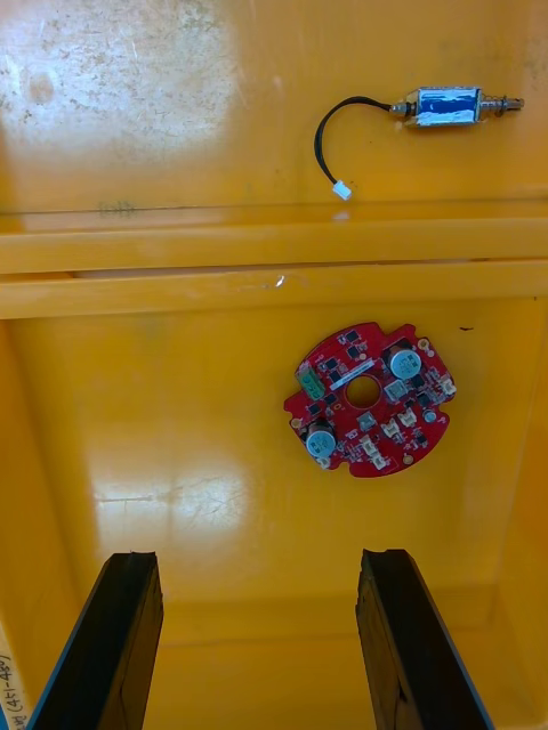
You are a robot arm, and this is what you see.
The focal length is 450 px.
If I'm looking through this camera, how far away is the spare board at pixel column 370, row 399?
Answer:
10.2 inches
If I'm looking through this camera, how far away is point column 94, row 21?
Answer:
7.8 inches
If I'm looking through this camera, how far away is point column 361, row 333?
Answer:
9.7 inches
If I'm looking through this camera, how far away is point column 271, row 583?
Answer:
12.3 inches
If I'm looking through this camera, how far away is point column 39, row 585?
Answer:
10.7 inches
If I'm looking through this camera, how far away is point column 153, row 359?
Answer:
10.0 inches
